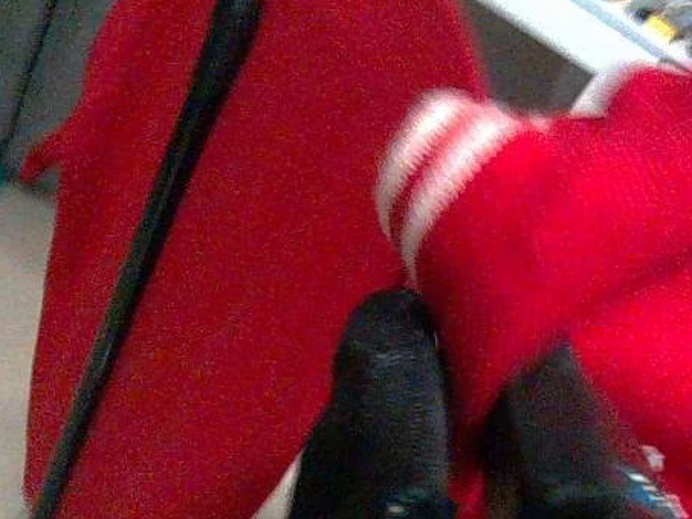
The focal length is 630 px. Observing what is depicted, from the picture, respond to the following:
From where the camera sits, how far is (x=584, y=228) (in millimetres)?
66

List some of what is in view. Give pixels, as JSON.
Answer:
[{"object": "white-striped cuff", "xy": [436, 170]}]

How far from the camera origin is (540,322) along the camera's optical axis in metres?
0.064

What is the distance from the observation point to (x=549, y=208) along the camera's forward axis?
6.7cm

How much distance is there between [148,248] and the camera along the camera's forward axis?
0.541 metres

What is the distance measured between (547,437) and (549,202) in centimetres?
2.5

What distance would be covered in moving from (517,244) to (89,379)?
61.7 centimetres

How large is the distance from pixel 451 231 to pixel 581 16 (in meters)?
0.844

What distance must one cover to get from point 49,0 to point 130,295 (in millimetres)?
755

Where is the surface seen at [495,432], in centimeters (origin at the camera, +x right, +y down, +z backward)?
(1.6, 1.8, -6.4)

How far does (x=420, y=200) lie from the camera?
0.259 ft

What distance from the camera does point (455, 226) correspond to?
0.236ft

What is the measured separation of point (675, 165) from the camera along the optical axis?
69 millimetres

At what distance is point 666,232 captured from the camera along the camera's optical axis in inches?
2.66

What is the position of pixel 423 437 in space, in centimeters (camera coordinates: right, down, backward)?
(0.8, 1.7, -5.9)
